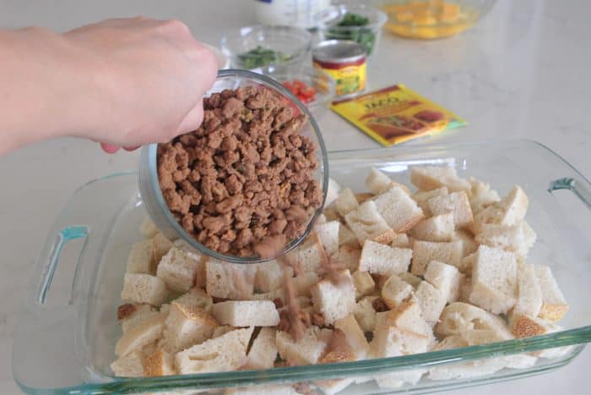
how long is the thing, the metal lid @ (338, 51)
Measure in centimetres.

Around 5.8 centimetres.

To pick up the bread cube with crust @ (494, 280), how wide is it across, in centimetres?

Around 3.2 centimetres.

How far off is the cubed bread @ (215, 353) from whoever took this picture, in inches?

Around 25.4 inches.

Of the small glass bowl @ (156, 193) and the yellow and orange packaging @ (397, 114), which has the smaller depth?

The small glass bowl.

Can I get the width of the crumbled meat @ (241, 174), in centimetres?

Around 11.6 centimetres.

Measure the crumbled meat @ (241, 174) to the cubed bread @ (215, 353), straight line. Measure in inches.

Around 4.9 inches.

